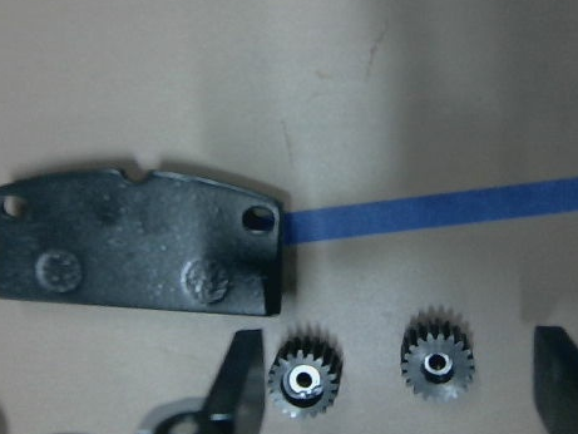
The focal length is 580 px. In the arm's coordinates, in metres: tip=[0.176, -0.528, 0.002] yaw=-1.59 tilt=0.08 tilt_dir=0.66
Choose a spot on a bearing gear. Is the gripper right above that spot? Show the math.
Bearing gear: at (436, 351)
Spot straight below the gripper: (395, 325)
Gap right in the picture ~ 0.012 m
Gap up in the picture ~ -0.007 m
Picture right, in the arm's axes = (cos(yaw), sin(yaw)) = (cos(-1.59), sin(-1.59)) = (-0.019, -1.000)
Picture up, in the arm's axes = (-sin(yaw), cos(yaw)) = (1.000, -0.019)
Move = gap right * picture right + gap up * picture up = 0.012 * (-0.019, -1.000) + (-0.007) * (1.000, -0.019) = (-0.007, -0.012) m
New position = tip + move = (0.176, -0.528) + (-0.007, -0.012) = (0.169, -0.540) m
Distance to move = sqrt((-0.007)**2 + (-0.012)**2) = 0.014 m
Lined up (within 0.02 m)? 0.014 < 0.02, so yes
